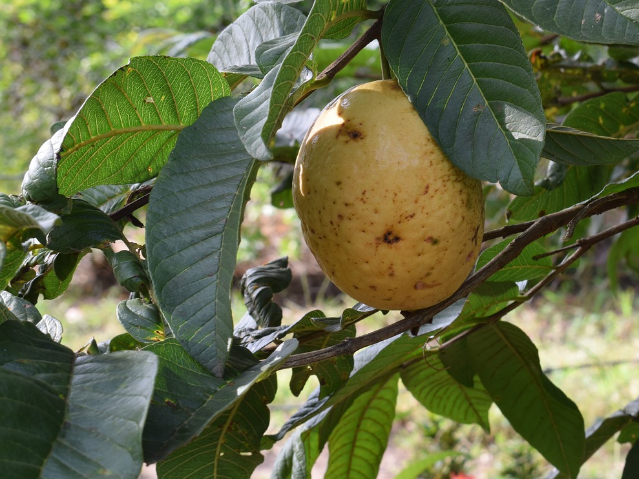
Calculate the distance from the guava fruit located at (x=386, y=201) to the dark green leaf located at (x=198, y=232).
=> Somewhere around 0.074 metres.
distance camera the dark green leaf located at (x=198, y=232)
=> Somewhere near 0.415 metres.
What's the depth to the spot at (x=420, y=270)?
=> Approximately 0.452 metres.
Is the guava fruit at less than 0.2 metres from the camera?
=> no
